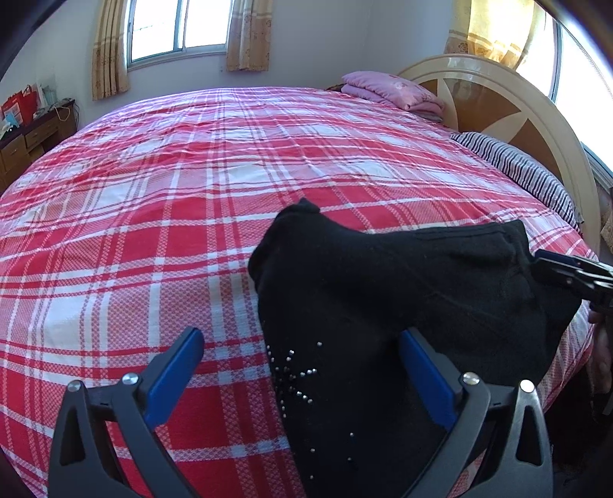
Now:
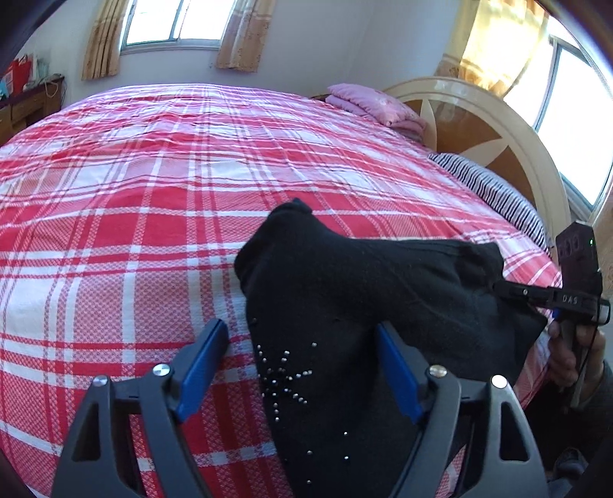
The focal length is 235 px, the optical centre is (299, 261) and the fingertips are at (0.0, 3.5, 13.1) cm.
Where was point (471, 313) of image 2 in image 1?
[497, 302]
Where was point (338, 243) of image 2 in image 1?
[347, 241]
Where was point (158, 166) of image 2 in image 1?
[176, 178]
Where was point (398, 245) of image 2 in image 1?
[414, 236]
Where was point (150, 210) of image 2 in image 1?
[171, 223]
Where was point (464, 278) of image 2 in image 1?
[491, 263]
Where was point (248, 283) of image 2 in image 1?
[259, 287]
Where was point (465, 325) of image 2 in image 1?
[491, 316]
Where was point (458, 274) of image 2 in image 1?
[484, 260]
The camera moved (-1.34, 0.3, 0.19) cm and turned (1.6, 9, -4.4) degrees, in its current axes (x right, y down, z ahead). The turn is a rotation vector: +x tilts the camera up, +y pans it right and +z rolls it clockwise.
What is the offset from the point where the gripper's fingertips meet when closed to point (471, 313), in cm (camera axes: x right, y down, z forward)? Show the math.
Match in image 1: (497, 302)
Lens distortion: too large to triangulate
Depth ≈ 13.8 cm
Right of the camera ≈ 12.9 cm
Down from the camera ≈ 3.9 cm
From the fingertips = (right, down, depth) − fingertips = (12.9, 3.9, 13.8) − (0.0, 3.5, 13.1) = (12.9, 0.4, 0.7) cm
Would the fingertips close on that exact spot? no
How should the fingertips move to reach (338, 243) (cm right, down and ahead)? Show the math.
Match in image 1: (347, 241)
Lens distortion: small
Corrected for the turn = (347, 241) rotated by (-1.6, -9, 4.4) degrees = (311, 250)
Parallax in x = 311 − 338 = -27 px
Pixels from centre = 311 − 299 = 12 px
Depth = (focal length × move right − pixels from centre × move ahead) / parallax = (235 × (-1.34) − 12 × 0.19) / (-27) = (-314.9 − 2.28) / (-27) = -317.18 / (-27) = 11.7 cm
Right of the camera = (x − centre x) × depth / focal length = (338 − 299) × 11.7 / 235 = 1.9 cm
Down from the camera = (y − centre y) × depth / focal length = (243 − 261) × 11.7 / 235 = -0.9 cm
From the fingertips = (right, down, depth) − fingertips = (1.9, -0.9, 11.7) − (0.0, 3.5, 13.1) = (1.9, -4.4, -1.4) cm
Would the fingertips close on that exact spot? no
